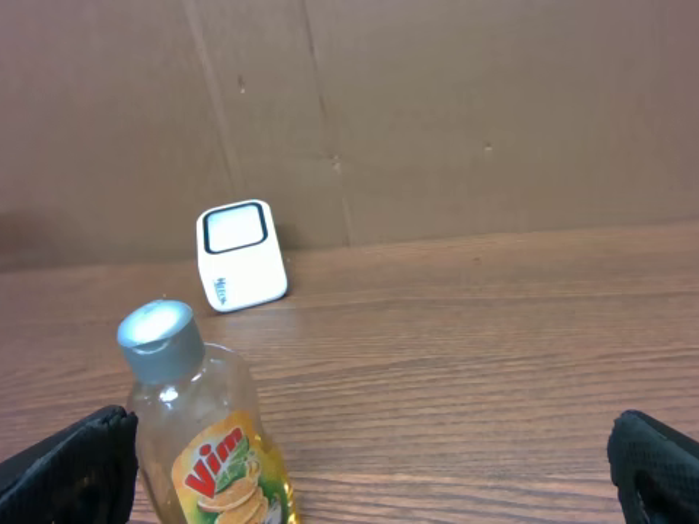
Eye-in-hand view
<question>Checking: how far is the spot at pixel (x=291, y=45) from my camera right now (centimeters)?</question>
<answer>56.2 cm</answer>
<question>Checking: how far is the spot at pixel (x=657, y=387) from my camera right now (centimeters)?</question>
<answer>32.2 cm</answer>
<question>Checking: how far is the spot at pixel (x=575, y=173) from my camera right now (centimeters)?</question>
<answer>55.0 cm</answer>
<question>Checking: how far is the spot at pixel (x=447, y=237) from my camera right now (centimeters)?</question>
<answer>62.4 cm</answer>
